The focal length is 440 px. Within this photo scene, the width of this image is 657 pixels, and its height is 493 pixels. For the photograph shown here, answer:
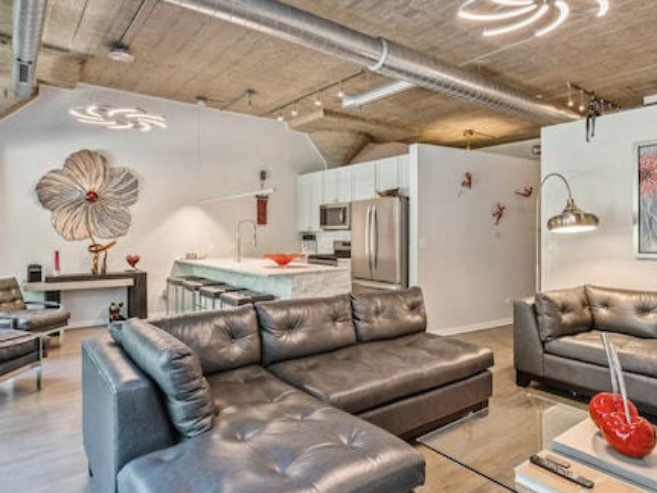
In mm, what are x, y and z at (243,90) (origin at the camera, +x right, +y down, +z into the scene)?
(-1193, -2165, 6080)

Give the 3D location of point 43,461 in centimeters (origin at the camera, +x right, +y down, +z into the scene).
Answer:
(-174, 131, 265)

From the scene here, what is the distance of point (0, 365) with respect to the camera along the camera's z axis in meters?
3.50

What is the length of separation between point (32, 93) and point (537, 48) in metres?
6.16

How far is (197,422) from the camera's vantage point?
76.3 inches

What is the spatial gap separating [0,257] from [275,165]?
4.37 m

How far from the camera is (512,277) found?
269 inches

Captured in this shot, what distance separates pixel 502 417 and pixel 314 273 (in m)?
2.38

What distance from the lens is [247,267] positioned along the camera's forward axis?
195 inches

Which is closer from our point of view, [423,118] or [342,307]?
[342,307]

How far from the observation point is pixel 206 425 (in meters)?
1.96

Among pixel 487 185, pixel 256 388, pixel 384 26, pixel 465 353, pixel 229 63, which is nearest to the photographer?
pixel 256 388

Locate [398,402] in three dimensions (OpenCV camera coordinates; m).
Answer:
(0.44, 0.98, 2.81)

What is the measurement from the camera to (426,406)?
2.91 metres

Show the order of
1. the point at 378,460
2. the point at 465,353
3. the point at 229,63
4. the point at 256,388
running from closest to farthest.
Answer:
the point at 378,460 < the point at 256,388 < the point at 465,353 < the point at 229,63

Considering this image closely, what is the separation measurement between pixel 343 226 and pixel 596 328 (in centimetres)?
390

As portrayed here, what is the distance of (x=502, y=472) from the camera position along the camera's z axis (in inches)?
79.7

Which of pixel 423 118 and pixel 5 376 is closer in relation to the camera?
pixel 5 376

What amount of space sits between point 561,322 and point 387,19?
3.11 metres

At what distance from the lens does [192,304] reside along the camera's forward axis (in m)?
5.90

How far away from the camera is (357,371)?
9.25ft

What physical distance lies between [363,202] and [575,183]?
104 inches

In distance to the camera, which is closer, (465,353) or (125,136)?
(465,353)
